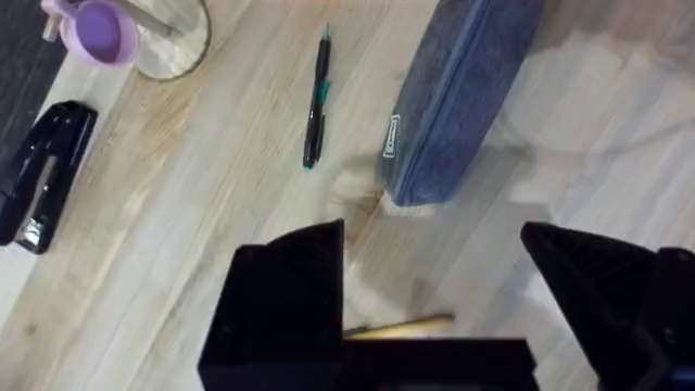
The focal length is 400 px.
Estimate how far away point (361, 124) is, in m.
0.396
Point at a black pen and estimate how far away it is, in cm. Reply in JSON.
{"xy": [316, 100], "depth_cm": 39.8}
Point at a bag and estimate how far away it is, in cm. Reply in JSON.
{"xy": [460, 98], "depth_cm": 29.5}
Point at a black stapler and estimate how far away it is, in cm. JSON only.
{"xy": [43, 174], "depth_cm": 44.4}
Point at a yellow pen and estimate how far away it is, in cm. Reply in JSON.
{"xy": [400, 325], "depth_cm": 38.8}
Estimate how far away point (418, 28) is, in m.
0.383
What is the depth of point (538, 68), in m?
0.362
